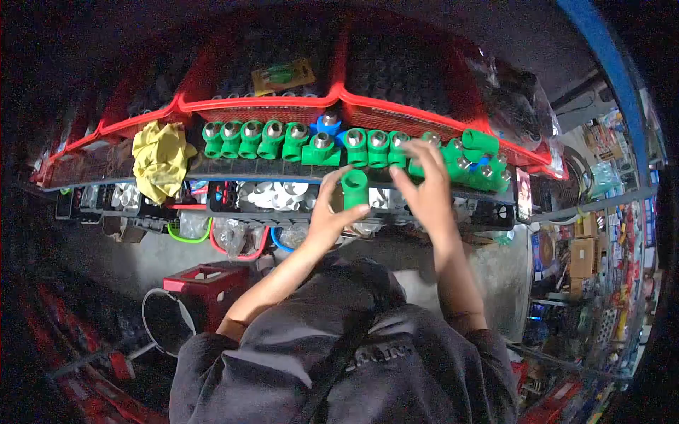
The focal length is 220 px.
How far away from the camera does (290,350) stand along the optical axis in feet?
0.561

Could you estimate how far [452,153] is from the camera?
1.208 ft

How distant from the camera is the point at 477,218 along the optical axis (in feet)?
2.708

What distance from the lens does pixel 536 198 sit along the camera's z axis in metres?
0.448

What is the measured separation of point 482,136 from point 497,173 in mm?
133

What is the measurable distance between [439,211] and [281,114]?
289 millimetres

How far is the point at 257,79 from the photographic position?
1.051ft

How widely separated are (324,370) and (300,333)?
0.153ft

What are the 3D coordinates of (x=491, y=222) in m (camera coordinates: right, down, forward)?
(0.702, 0.016, 0.833)

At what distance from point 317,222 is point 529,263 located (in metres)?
2.352

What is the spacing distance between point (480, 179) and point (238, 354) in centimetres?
48.9

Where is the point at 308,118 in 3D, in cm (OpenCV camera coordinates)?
(-5.5, -17.2, 33.9)

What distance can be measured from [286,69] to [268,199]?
14.54 inches

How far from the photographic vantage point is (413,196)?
10.33 inches

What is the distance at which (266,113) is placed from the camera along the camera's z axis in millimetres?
319

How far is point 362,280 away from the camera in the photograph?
0.368m

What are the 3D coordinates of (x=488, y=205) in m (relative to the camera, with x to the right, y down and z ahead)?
(0.628, -0.059, 0.768)

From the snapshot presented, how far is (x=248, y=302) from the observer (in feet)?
1.006
